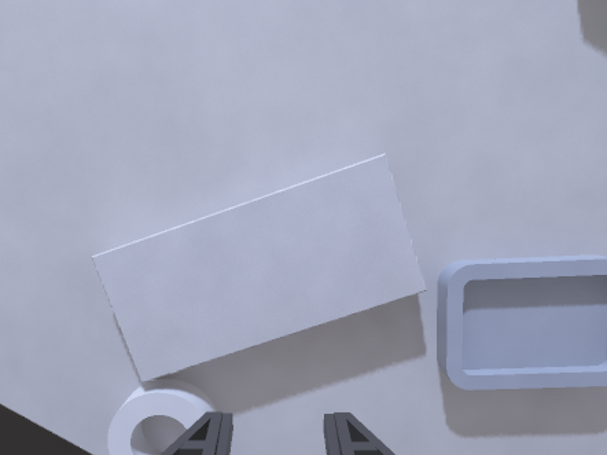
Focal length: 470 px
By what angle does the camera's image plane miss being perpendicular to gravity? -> Approx. 4 degrees.
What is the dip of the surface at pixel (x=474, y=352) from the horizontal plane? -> Approx. 0 degrees.
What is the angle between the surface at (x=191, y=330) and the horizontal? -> Approx. 0 degrees.
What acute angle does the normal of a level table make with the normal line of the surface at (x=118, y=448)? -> Approx. 0 degrees.
